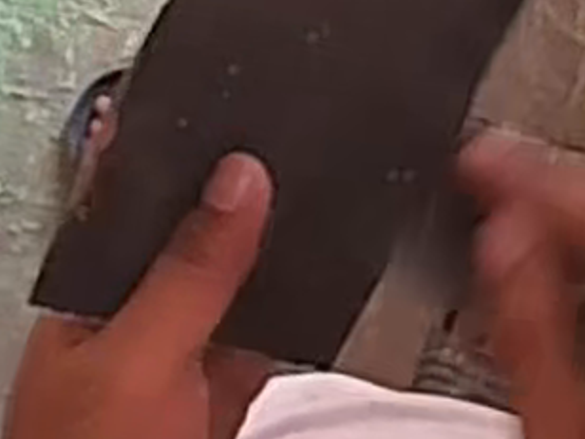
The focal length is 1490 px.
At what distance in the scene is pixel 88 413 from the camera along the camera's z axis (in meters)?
0.377

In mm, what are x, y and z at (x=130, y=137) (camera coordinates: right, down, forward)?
(-38, -20, 366)

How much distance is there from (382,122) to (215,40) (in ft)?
0.205

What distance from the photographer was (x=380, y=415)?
58.9cm

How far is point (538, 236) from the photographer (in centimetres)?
34.6

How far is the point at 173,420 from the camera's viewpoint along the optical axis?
385 millimetres

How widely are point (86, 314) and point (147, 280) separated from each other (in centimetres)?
1.7

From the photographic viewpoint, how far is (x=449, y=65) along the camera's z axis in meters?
0.417

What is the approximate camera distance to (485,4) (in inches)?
16.34

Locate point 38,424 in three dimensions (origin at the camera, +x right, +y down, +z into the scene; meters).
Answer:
(-0.060, 0.049, 0.379)

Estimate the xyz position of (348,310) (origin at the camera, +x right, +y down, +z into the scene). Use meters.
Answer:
(0.016, 0.026, 0.434)

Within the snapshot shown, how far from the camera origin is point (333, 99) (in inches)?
15.70

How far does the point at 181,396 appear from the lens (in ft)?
1.264

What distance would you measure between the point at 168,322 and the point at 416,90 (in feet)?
0.311

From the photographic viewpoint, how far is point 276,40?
0.380 meters
